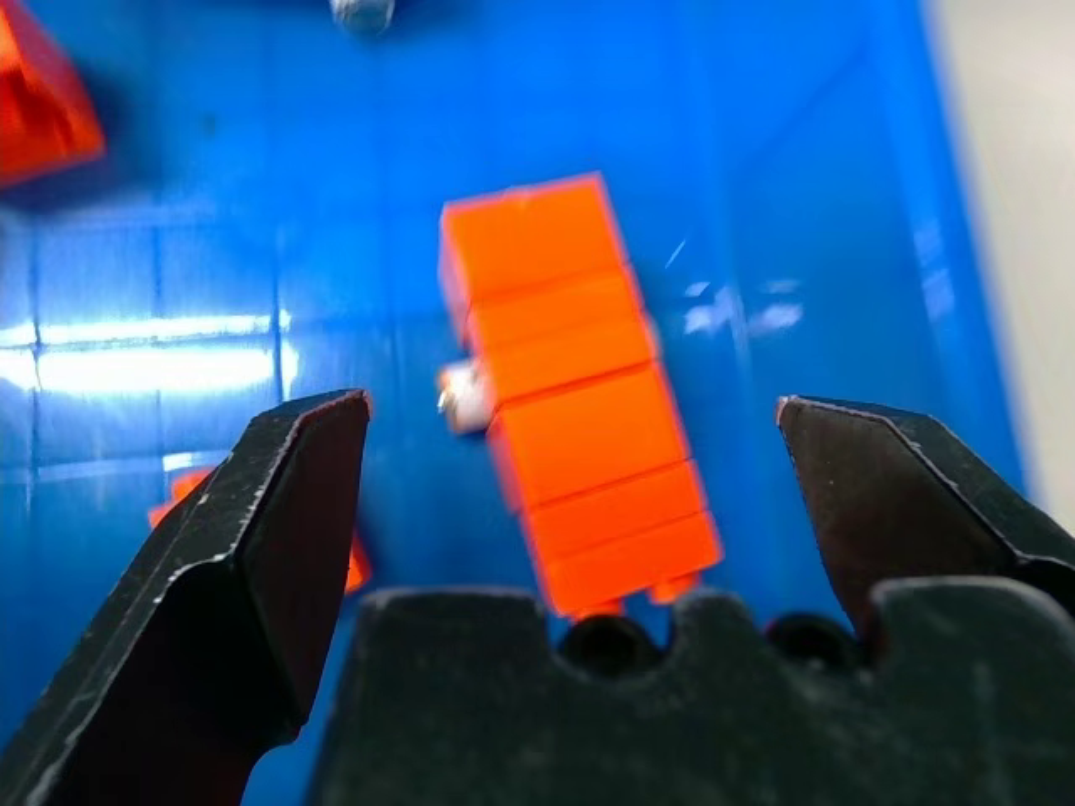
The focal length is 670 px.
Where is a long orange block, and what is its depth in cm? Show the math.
Position in the image: (669, 553)
Opposite edges: (550, 599), (717, 544)
Span in the image = √((717 − 550)² + (599 − 544)²) = 176 px
Real span ≈ 3.1 cm
Distance from the camera = focal length × real span ÷ span in the image = 670 × 3.1 ÷ 176 = 11.8 cm
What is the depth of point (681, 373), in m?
0.145
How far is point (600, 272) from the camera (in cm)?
12.0
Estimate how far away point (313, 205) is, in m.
0.143
